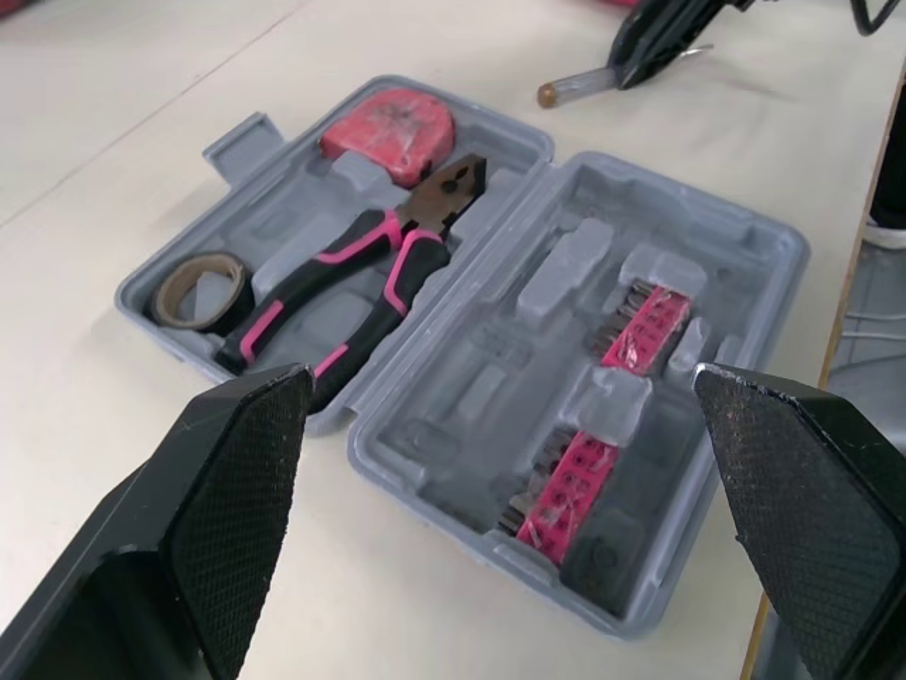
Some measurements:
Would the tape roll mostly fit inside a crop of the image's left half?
Yes

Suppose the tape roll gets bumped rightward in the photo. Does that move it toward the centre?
Yes

